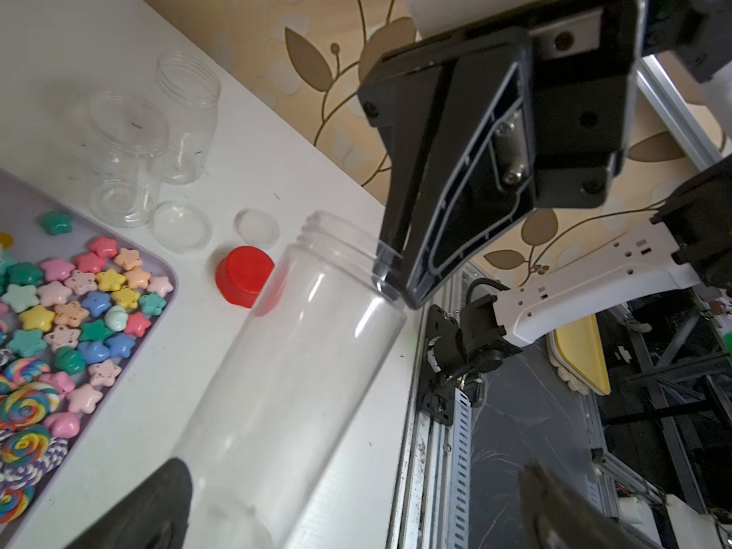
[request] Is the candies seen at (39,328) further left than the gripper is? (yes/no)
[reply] Yes
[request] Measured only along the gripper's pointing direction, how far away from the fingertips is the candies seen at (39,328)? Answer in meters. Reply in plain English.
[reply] Estimated 0.175 meters.
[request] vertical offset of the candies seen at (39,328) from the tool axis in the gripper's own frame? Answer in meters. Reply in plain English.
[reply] Move the gripper 0.066 meters down.
